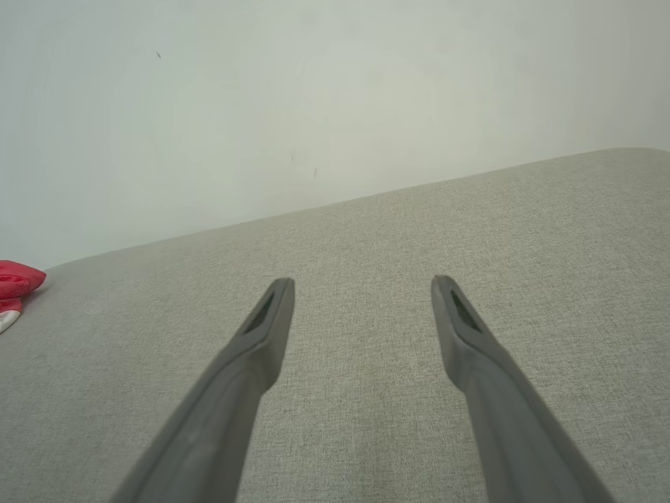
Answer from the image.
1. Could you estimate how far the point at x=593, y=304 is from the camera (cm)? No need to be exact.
Approx. 21 centimetres
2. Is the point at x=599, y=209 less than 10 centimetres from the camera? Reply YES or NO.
NO
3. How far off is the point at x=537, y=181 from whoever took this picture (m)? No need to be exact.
Approx. 0.37 metres
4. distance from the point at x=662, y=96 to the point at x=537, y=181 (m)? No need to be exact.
Approx. 0.37 metres
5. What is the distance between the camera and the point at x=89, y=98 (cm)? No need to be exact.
Approx. 65 centimetres
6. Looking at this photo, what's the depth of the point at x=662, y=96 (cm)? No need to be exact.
Approx. 50 centimetres
